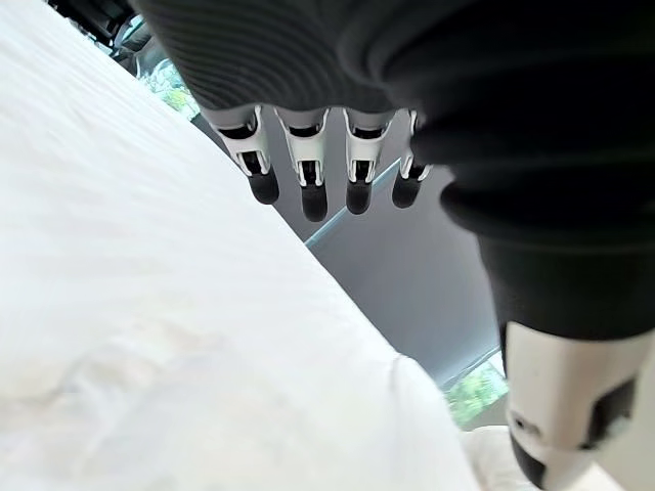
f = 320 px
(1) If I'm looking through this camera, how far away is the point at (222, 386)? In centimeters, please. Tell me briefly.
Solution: 15.9 centimetres, roughly.
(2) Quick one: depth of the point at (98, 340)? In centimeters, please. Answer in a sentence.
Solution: It's about 13.0 centimetres away.
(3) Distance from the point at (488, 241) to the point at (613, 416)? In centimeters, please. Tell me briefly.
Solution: Somewhere around 5.2 centimetres.
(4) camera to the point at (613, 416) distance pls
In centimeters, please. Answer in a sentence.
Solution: I'd estimate 7.2 centimetres.
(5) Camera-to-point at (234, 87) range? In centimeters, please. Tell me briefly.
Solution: Depth: 7.5 centimetres.
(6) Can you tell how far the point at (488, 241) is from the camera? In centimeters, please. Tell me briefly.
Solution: Depth: 6.2 centimetres.
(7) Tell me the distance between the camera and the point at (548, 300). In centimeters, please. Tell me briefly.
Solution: About 6.2 centimetres from the camera.
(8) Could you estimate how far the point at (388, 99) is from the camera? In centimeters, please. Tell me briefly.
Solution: Around 7.3 centimetres.
